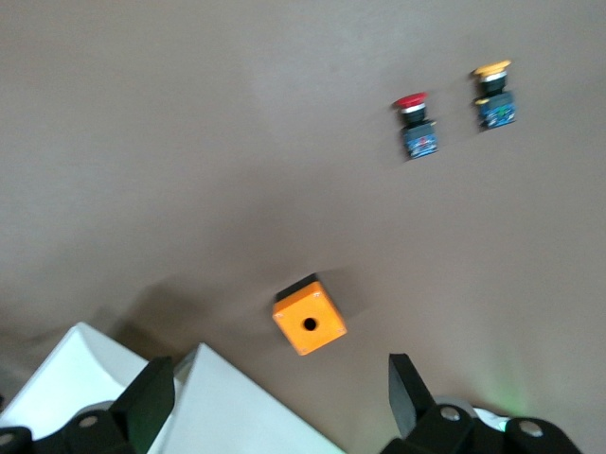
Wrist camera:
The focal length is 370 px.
[request] What's the range from the camera to the red-capped button at (418, 98) (centimeters)? Tell me briefly.
[reply] Measured from the camera, the red-capped button at (418, 98) is 45.2 cm away.
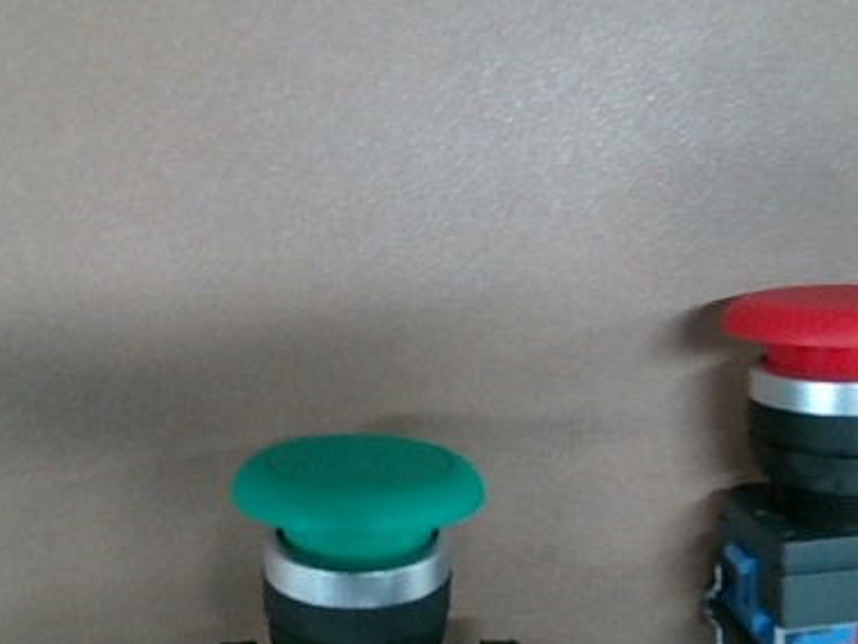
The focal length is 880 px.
[request] What's the range from the camera to the red-capped button at (822, 331) (centimeters)? Tell me briefly.
[reply] Measured from the camera, the red-capped button at (822, 331) is 13.4 cm away.
